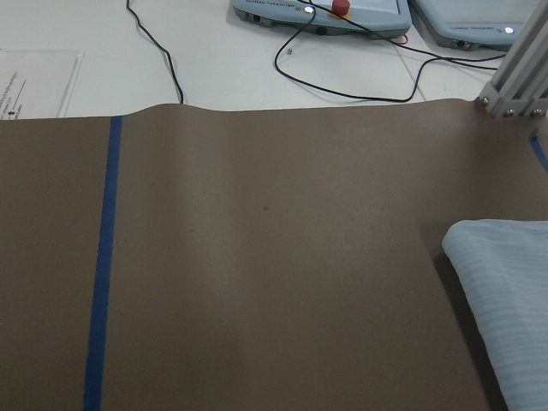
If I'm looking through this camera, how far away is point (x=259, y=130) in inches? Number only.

14.6

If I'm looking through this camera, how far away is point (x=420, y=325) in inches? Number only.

10.8

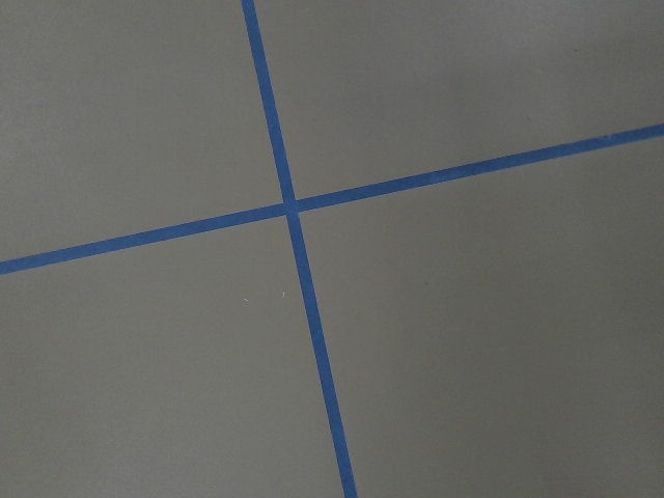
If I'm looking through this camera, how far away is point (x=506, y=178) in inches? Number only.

15.5

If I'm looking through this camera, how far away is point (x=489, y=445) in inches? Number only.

15.2

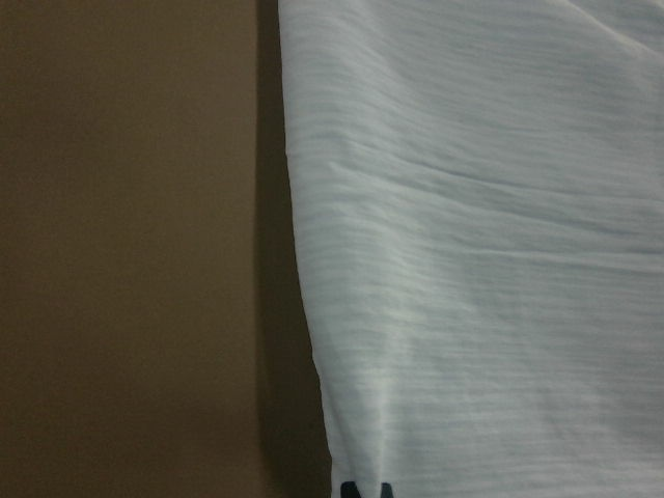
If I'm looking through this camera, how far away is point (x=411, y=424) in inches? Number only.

6.5

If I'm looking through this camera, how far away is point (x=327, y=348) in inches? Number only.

6.1

